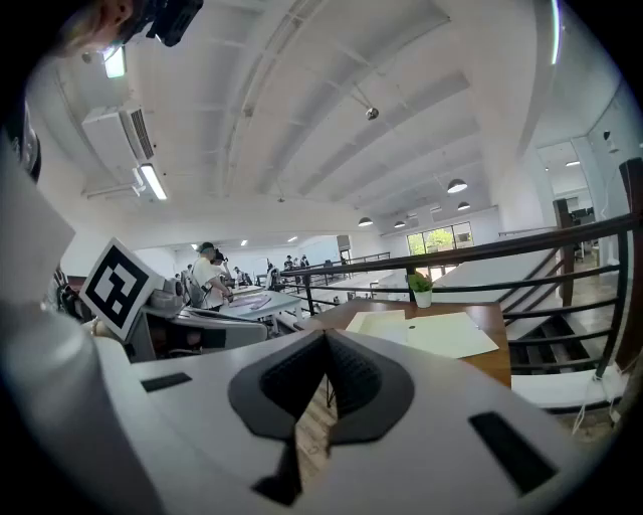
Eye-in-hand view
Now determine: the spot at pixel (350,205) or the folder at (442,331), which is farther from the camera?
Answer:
spot at pixel (350,205)
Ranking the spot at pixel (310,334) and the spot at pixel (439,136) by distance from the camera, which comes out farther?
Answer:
spot at pixel (439,136)
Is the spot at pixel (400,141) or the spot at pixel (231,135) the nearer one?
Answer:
spot at pixel (231,135)
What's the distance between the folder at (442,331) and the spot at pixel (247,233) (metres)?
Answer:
4.32
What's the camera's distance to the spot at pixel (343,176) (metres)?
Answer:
4.07
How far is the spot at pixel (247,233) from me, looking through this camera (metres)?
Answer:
3.84
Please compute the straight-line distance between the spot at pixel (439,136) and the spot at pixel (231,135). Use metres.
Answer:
4.32
